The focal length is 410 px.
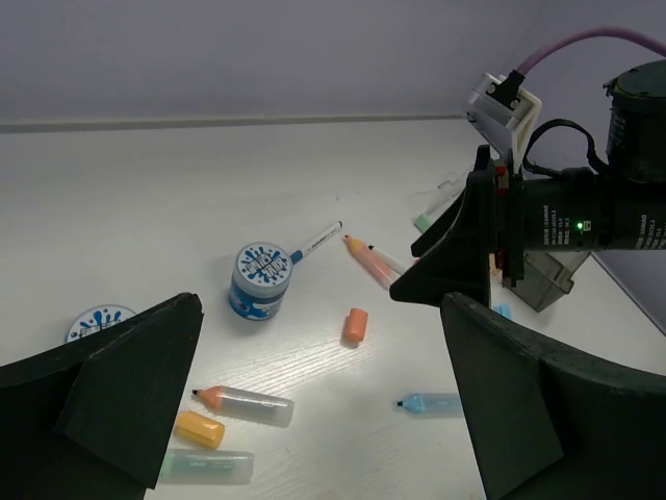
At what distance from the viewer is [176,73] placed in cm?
61.0

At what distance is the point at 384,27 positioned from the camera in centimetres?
70.2

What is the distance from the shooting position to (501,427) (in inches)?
3.89

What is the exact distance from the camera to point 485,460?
0.110m

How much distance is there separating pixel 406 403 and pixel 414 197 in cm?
36.8

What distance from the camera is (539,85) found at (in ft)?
2.793

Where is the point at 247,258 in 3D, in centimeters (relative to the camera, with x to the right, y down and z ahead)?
(-9.5, 0.3, 43.7)

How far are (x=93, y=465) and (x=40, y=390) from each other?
2.6 cm

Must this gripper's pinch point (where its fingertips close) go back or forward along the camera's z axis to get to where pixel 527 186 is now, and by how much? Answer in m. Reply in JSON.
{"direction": "forward", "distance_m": 0.131}

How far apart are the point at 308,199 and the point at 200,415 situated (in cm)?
34.7

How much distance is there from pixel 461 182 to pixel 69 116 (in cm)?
61.0

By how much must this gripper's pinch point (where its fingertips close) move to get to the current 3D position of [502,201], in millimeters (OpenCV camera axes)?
(117, -53, 121)

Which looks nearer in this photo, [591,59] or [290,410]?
[290,410]

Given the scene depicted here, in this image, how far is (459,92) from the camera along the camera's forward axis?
91.9 cm

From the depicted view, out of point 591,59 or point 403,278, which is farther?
point 591,59

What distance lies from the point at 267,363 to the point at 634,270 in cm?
70.1

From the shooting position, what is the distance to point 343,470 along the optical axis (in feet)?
1.319

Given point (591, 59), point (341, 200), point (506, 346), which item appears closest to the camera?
point (506, 346)

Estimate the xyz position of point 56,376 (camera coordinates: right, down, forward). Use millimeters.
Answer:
(-53, 23, 76)

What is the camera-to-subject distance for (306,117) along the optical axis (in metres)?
0.766

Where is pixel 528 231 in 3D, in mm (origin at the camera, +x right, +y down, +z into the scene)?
(134, -17, 283)

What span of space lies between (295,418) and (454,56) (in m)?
0.758

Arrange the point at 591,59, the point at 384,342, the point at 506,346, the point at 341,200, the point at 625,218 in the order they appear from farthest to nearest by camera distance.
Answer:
the point at 591,59
the point at 341,200
the point at 384,342
the point at 625,218
the point at 506,346

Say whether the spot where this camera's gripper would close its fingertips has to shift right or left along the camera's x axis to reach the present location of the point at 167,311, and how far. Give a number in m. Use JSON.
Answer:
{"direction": "left", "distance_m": 0.046}

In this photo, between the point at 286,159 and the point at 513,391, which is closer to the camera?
the point at 513,391

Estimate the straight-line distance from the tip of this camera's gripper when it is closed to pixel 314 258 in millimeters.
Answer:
406

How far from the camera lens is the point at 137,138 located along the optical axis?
59.5 centimetres
